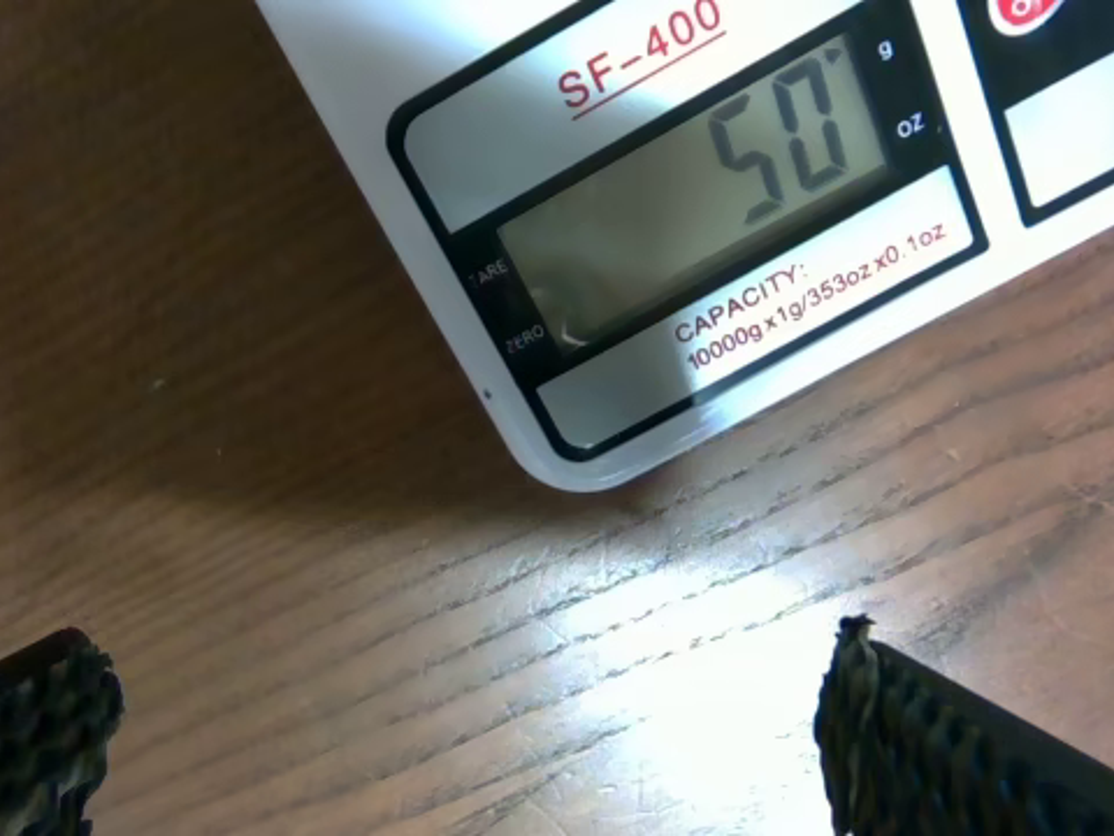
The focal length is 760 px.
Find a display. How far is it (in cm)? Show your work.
Position in the image: (725, 184)
Edges: (531, 292), (866, 102)
Size in pixels = √((866 - 531)² + (292 - 102)²) = 385 px
True size ≈ 5.1 cm
Depth = focal length · true size / size in pixels = 760 · 5.1 / 385 = 10.1 cm
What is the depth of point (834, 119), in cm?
10.0
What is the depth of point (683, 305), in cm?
10.7
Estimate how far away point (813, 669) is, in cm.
13.8
